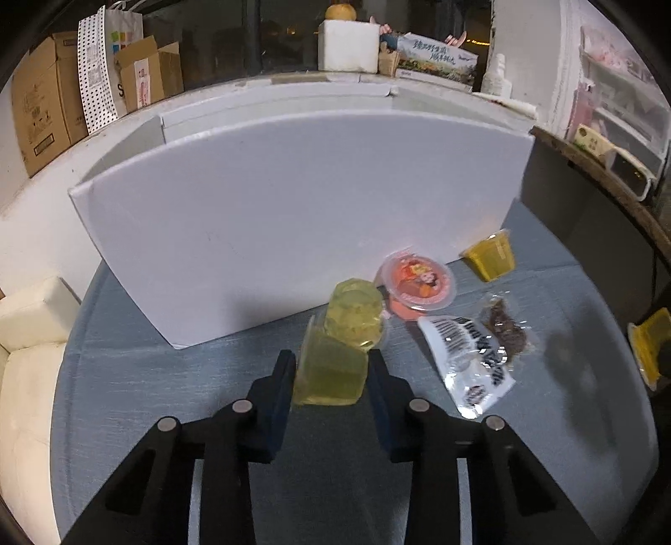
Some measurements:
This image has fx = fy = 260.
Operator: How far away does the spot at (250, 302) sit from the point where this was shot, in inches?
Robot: 6 inches
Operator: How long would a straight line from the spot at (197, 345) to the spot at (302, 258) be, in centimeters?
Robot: 9 centimeters
